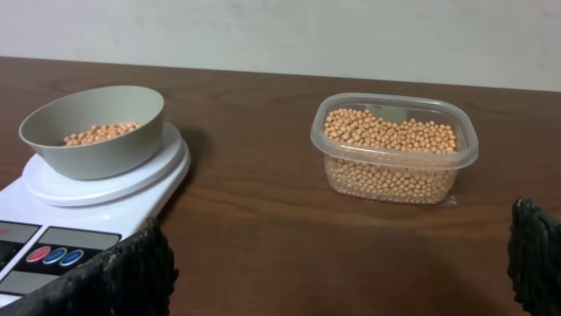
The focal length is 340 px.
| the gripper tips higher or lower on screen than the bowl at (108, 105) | lower |
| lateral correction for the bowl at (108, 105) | 9.8 in left |
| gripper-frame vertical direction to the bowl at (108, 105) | down |
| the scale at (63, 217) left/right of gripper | left |
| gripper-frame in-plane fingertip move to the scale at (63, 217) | 9.2 in left, 5.0 in down |
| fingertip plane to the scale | 6.4 in |
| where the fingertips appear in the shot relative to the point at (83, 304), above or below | above |
